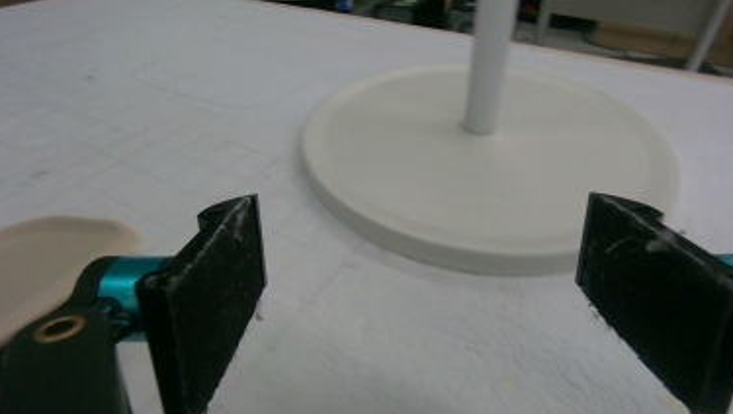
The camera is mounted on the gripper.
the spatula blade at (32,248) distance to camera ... 193 millimeters
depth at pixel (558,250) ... 170 millimeters
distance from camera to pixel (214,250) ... 77 millimeters
